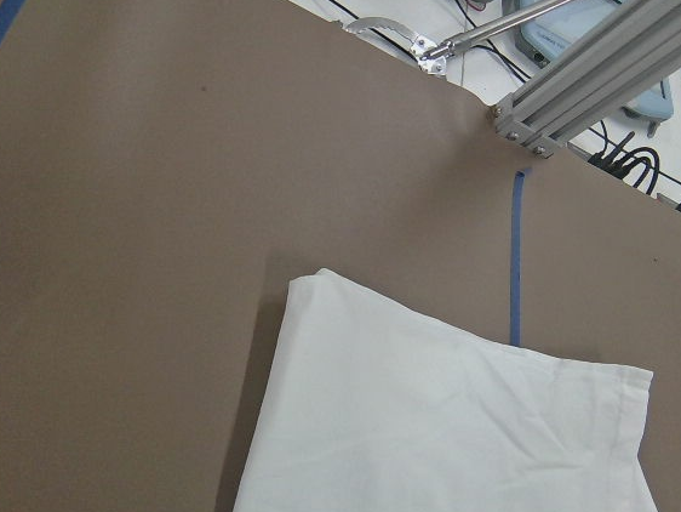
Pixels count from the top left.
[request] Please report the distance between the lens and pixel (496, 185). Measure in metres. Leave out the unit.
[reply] 0.490
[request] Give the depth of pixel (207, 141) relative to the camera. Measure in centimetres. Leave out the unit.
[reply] 37.3
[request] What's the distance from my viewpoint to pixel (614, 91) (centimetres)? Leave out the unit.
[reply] 44.6
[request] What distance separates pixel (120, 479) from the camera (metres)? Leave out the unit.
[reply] 0.280
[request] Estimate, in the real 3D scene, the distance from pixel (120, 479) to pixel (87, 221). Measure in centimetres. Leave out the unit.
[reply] 14.0
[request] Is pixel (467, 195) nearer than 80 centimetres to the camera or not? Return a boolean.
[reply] True
